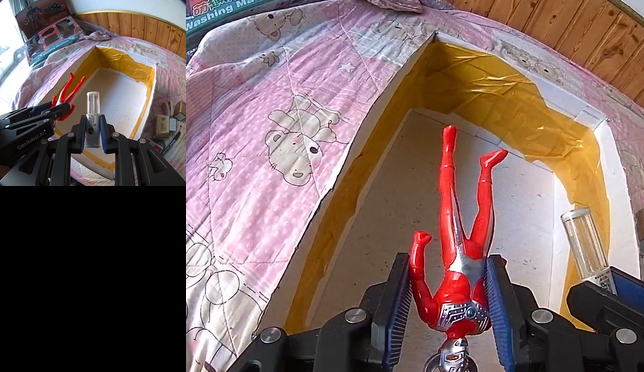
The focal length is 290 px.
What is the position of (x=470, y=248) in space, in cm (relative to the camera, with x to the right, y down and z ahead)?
(2.3, 2.6, 11.7)

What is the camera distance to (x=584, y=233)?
12.3 centimetres

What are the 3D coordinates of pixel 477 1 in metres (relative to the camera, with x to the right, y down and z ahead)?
(0.138, -0.447, 0.574)

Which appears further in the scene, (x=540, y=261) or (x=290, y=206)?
(x=540, y=261)

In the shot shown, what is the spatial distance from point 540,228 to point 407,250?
0.163 metres

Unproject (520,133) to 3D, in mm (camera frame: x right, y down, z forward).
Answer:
(134, -67, 341)

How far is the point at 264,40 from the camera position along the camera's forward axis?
0.384m

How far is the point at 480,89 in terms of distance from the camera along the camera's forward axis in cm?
31.1

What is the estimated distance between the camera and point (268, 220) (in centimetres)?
25.0

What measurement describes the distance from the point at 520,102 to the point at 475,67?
0.225 ft

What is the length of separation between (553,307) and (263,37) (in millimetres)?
567

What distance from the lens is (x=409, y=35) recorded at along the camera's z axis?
1.608 ft

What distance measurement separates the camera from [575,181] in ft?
0.993

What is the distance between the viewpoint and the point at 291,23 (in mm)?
408

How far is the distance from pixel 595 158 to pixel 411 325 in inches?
10.25

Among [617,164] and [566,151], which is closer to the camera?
[617,164]

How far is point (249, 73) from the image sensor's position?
1.119ft

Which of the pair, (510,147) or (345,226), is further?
(510,147)

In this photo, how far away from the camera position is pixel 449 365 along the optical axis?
95mm

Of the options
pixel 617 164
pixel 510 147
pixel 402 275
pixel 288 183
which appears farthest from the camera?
pixel 510 147

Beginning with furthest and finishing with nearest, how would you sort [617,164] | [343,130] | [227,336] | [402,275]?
[343,130]
[617,164]
[227,336]
[402,275]

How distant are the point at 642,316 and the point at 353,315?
0.110 meters

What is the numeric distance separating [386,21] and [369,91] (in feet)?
0.777
